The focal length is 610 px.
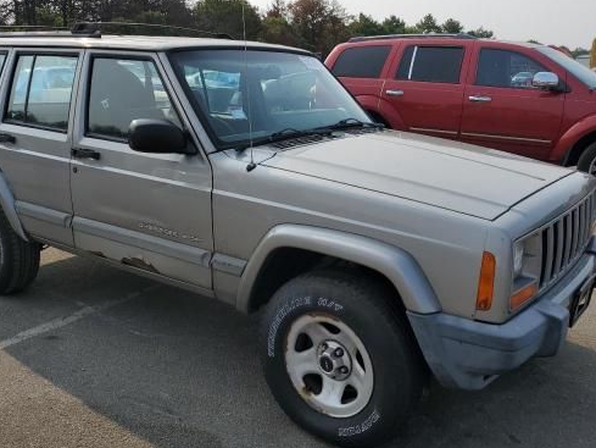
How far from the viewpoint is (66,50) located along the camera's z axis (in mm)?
3808

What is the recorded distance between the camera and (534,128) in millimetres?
7705

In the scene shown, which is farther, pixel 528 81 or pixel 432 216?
pixel 528 81

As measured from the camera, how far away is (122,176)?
3.42m

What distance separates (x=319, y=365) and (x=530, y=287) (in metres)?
1.00

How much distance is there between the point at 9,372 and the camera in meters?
3.47

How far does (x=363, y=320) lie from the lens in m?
2.63

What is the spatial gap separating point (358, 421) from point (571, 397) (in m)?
1.34

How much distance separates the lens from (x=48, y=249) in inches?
222

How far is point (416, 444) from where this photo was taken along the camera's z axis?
9.57 ft

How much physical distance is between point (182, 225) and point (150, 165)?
38cm

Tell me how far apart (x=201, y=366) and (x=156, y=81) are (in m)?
1.68

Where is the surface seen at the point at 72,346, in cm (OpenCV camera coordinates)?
(-144, 78, 382)

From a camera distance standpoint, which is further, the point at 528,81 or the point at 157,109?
the point at 528,81

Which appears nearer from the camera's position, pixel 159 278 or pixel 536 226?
pixel 536 226

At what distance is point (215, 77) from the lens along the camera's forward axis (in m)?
3.47

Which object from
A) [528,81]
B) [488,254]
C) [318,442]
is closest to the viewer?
[488,254]

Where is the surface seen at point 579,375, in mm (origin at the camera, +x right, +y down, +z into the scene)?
(1614, 868, 3592)

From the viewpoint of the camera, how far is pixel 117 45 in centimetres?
352

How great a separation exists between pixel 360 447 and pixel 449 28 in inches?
3073

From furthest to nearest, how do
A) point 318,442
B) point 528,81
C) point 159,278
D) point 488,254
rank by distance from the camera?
1. point 528,81
2. point 159,278
3. point 318,442
4. point 488,254

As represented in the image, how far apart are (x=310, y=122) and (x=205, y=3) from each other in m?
57.7

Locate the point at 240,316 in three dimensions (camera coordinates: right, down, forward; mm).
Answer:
(-411, 662, 4339)
